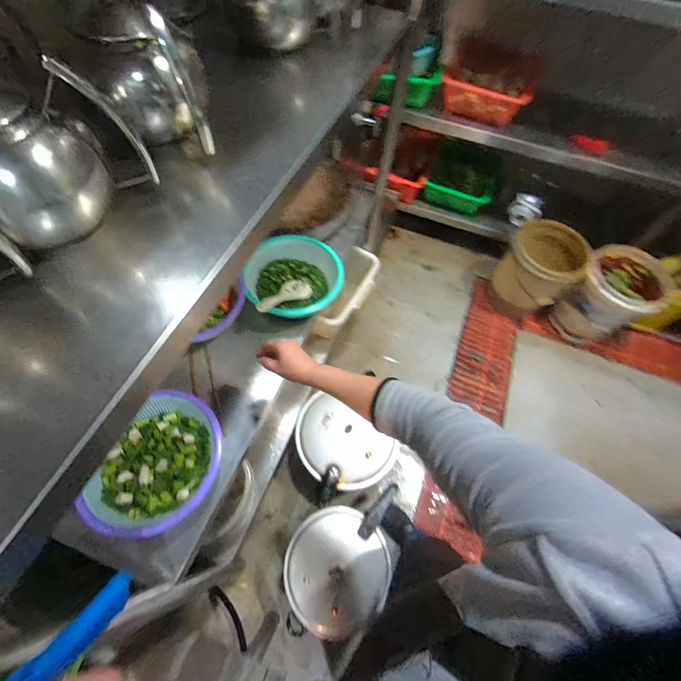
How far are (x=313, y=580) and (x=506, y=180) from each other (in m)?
1.743

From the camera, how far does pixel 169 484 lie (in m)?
0.630

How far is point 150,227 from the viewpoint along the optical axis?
1.489 feet

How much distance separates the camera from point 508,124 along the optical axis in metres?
1.423

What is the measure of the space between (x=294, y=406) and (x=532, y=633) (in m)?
1.012

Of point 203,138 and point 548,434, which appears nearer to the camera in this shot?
point 203,138

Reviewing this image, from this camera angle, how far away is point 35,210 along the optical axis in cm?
33.2

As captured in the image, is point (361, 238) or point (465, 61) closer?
point (361, 238)

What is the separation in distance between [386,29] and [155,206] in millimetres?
1144

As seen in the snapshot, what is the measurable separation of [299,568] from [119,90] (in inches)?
42.46

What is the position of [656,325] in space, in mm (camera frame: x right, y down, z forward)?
(1478, -72, 1571)

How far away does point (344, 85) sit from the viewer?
73.4cm

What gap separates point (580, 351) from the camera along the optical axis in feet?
5.106

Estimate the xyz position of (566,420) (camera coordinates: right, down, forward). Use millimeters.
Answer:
(978, 347, 1451)

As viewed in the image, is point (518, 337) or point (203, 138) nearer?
point (203, 138)

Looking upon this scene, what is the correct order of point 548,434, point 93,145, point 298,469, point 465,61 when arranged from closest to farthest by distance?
point 93,145
point 298,469
point 548,434
point 465,61

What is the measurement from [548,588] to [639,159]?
4.948 feet

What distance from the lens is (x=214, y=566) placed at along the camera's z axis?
867mm

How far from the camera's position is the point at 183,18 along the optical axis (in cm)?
61.1

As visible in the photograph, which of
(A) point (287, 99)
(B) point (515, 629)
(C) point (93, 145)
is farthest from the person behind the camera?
(A) point (287, 99)

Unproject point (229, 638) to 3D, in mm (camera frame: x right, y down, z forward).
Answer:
(-299, 803, 905)

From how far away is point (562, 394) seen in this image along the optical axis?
147.1 centimetres

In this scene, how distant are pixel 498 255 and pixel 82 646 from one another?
1.965 m
